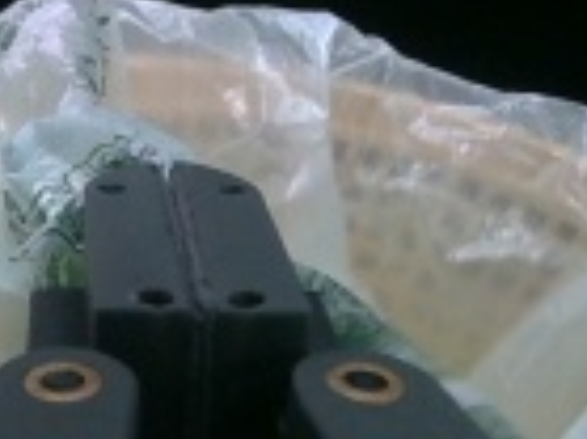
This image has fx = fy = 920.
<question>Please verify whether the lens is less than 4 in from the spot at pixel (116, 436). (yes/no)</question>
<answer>Yes</answer>
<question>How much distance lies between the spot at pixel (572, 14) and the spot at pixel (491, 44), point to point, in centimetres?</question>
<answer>12.0 cm</answer>
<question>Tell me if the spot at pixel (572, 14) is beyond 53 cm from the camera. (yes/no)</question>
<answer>Yes</answer>
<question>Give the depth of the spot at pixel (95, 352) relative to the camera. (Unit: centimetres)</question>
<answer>7.8 cm</answer>
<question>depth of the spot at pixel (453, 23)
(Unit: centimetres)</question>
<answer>141.3 cm</answer>
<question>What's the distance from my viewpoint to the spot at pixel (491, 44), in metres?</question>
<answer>1.379 m</answer>
